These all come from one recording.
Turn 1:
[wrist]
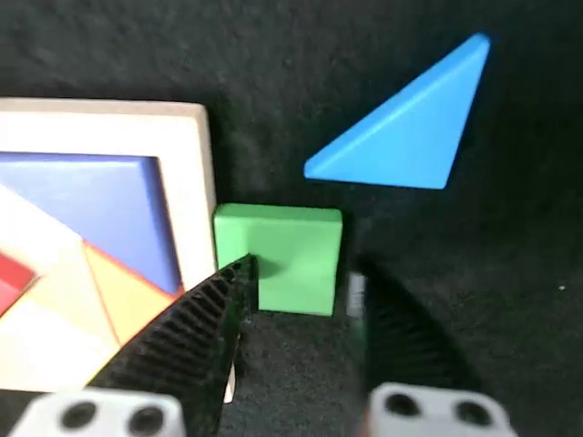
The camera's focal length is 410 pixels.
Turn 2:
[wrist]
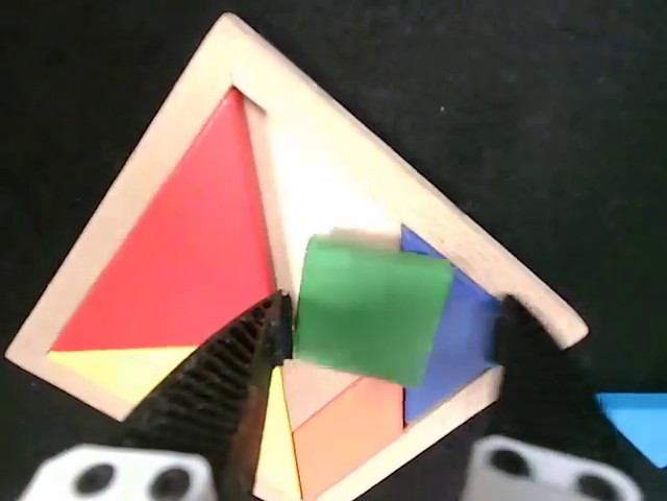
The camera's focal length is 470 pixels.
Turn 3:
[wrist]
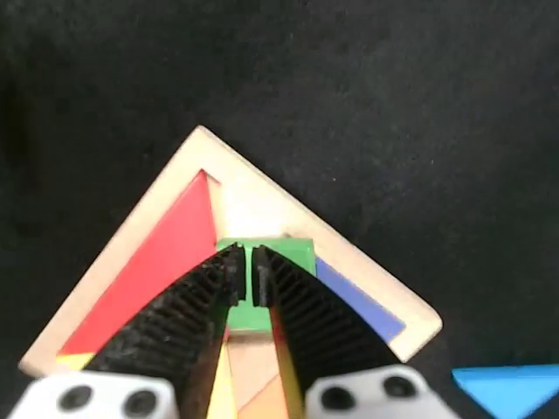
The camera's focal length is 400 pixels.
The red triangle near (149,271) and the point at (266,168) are 62 millimeters apart.
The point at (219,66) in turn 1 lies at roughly 95 millimeters from the camera.
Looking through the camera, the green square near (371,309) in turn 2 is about 127 millimeters away.
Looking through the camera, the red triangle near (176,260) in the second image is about 132 millimeters away.
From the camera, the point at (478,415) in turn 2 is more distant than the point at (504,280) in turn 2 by 27 millimeters.
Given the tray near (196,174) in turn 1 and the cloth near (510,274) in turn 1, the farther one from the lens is the cloth.
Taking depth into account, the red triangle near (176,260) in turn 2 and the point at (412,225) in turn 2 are 66 millimeters apart.
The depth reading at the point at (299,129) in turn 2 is 116 millimeters.
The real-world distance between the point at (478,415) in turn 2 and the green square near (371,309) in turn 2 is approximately 64 millimeters.
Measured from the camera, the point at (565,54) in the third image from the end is 89 millimeters away.
